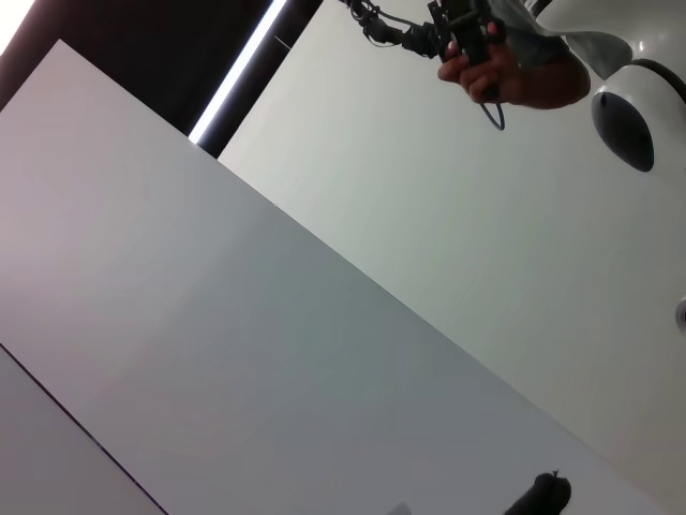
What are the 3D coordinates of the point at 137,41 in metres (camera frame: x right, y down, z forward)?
(-0.783, -0.868, 2.607)

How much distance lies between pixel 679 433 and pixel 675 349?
0.194 meters

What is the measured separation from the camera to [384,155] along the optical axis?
6.135 ft

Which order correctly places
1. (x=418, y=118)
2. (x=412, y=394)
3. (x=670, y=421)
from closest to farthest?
1. (x=412, y=394)
2. (x=670, y=421)
3. (x=418, y=118)

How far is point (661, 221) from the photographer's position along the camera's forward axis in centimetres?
162.3

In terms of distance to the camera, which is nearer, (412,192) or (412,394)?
(412,394)

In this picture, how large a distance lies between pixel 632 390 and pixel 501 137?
28.51 inches

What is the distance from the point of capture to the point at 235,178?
934mm

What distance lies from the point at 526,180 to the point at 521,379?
0.520 m

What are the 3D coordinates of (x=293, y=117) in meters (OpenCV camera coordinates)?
(-0.129, -0.434, 1.982)

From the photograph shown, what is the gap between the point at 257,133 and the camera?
2.005 m

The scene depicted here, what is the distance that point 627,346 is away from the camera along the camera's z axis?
1.586m

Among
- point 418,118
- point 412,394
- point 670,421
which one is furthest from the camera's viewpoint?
point 418,118

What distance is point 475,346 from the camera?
1690 mm

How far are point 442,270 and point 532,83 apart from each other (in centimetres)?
100.4

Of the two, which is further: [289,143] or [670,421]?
[289,143]

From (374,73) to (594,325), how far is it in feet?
3.084

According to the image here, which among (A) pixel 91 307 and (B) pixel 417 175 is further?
(B) pixel 417 175

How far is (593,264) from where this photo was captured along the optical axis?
1644 mm

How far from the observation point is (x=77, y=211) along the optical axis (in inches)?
39.16

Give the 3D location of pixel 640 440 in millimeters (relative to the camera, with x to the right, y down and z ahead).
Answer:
(713, 422, 1544)

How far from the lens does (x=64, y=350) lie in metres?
0.934

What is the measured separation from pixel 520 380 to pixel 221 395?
3.296 feet
